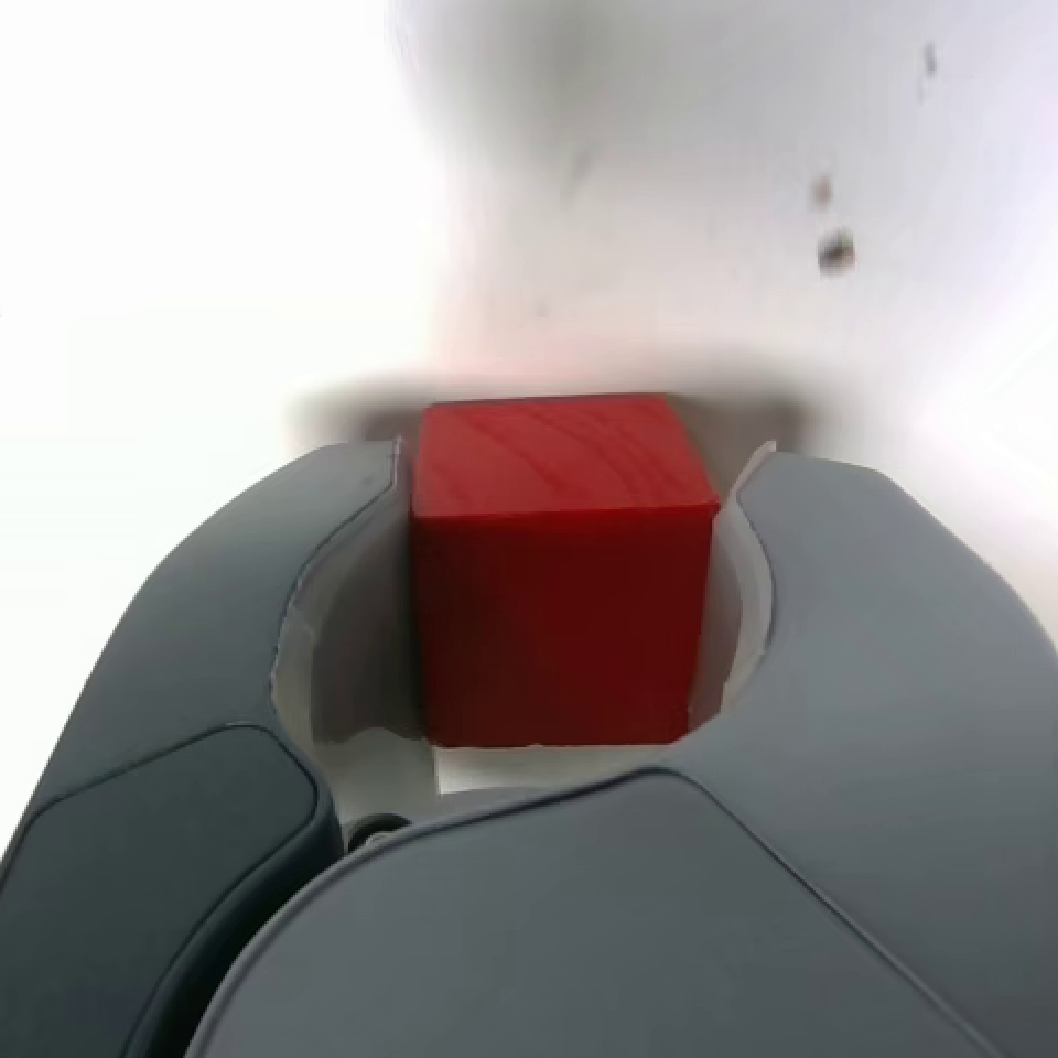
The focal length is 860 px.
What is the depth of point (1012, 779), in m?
0.060
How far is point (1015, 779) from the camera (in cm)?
6.0
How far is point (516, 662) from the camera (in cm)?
12.0
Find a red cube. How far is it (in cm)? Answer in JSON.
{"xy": [563, 512], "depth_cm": 11.0}
